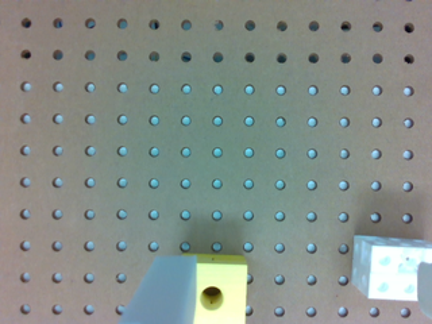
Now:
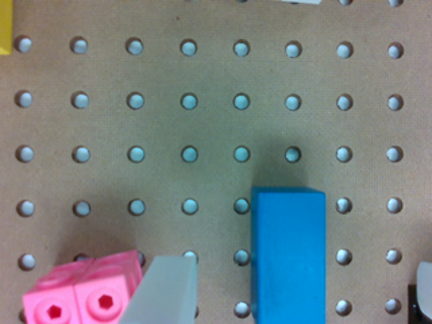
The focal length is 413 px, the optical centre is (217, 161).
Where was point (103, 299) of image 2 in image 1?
out of view
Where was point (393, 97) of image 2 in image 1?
out of view
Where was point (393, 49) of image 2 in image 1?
out of view
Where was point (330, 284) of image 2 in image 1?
out of view
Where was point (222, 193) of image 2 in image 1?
out of view
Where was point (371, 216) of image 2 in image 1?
out of view
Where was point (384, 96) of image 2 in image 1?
out of view
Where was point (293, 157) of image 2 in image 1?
out of view
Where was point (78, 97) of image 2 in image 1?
out of view
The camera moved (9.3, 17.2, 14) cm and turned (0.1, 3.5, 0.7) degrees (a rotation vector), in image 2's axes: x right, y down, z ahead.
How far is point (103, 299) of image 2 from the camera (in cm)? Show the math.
Same point in image 1: out of view, so can't triangulate
Depth: about 16.0 cm
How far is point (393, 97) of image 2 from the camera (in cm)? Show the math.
Same point in image 1: out of view, so can't triangulate
Depth: about 20.2 cm
